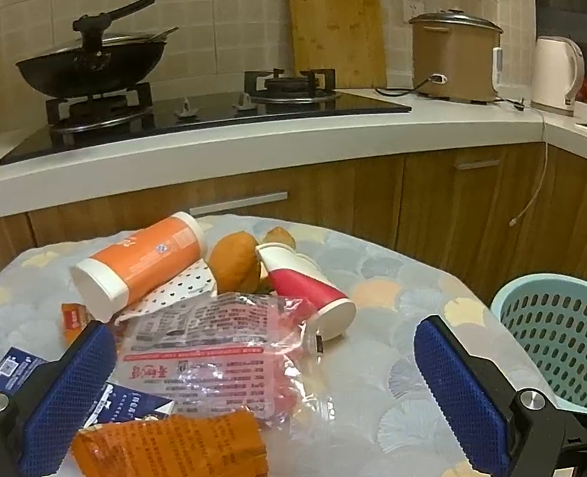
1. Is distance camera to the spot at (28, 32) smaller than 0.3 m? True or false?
False.
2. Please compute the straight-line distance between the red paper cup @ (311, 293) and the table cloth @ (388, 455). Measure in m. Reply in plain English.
The direct distance between the red paper cup @ (311, 293) and the table cloth @ (388, 455) works out to 0.133 m.
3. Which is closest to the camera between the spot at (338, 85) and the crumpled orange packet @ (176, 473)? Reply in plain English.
Of the spot at (338, 85) and the crumpled orange packet @ (176, 473), nearest the camera position is the crumpled orange packet @ (176, 473).
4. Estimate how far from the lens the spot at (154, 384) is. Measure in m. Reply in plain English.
The distance from the camera to the spot at (154, 384) is 0.216 m.
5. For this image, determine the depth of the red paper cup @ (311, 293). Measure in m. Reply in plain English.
The red paper cup @ (311, 293) appears at a camera distance of 0.280 m.
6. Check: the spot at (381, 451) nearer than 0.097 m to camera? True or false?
False.
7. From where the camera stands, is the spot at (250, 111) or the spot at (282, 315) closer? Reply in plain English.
In the comparison between the spot at (250, 111) and the spot at (282, 315), the closer to the camera is the spot at (282, 315).
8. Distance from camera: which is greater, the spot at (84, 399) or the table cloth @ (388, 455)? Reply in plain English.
Between the table cloth @ (388, 455) and the spot at (84, 399), the one that lies farther from the camera is the table cloth @ (388, 455).
